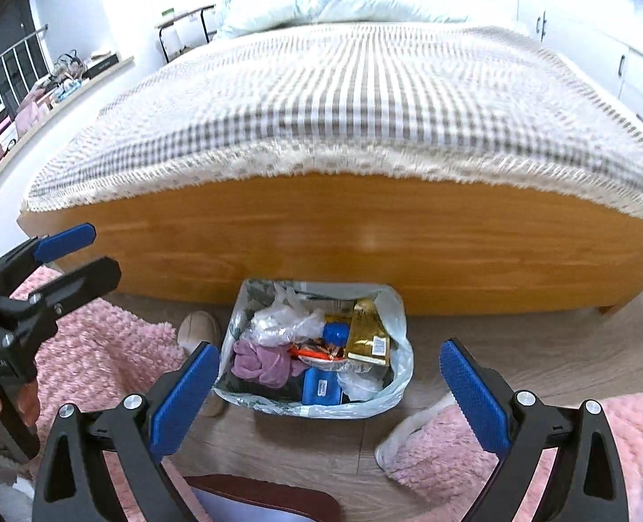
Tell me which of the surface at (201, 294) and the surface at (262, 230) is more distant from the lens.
the surface at (201, 294)
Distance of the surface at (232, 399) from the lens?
about 33.5 cm
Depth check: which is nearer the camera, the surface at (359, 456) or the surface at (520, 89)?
the surface at (520, 89)
